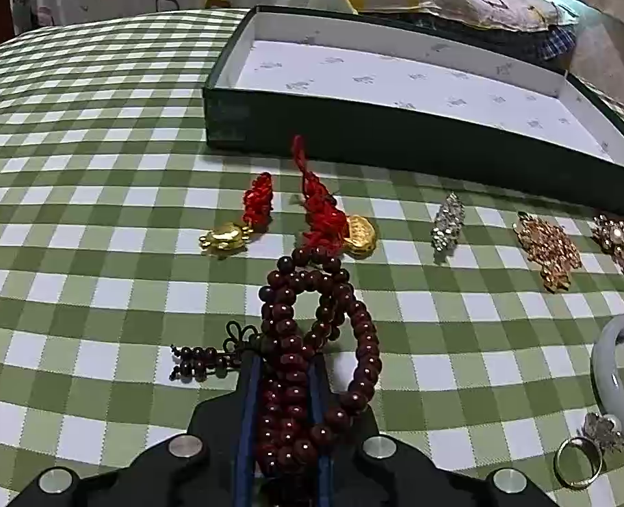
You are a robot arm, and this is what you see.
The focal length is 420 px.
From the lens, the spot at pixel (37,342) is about 123mm away.
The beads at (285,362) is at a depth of 104mm.
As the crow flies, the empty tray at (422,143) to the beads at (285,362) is 151mm.
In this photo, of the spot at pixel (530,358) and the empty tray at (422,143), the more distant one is the empty tray at (422,143).
